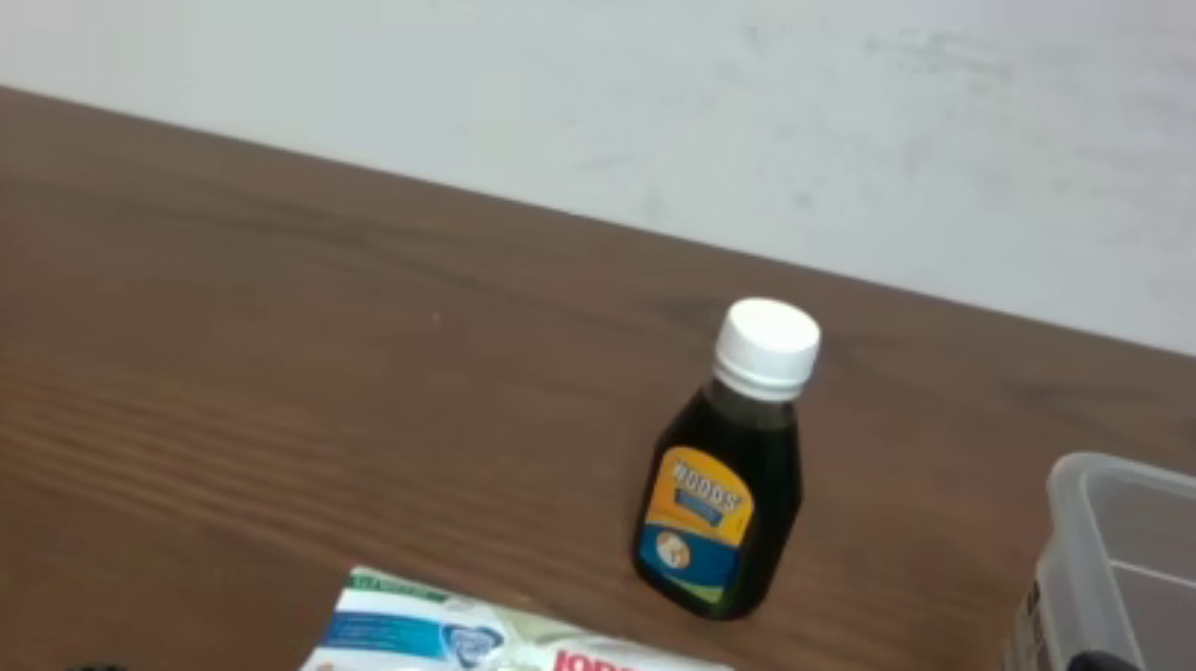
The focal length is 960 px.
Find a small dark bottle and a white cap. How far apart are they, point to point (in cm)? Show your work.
Small dark bottle: pixel (723, 501), depth: about 31.5 cm
White cap: pixel (761, 354), depth: about 29.0 cm
Offset in the image plane: about 4.9 cm
Depth offset = 31.5 - 29.0 = 2.5 cm
Straight-line distance = sqrt(offset in the image plane^2 + depth offset^2) = sqrt(4.9^2 + 2.5^2) = 5.5 cm
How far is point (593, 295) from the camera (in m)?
0.537
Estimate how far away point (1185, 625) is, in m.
0.290
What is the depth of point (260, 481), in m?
0.367
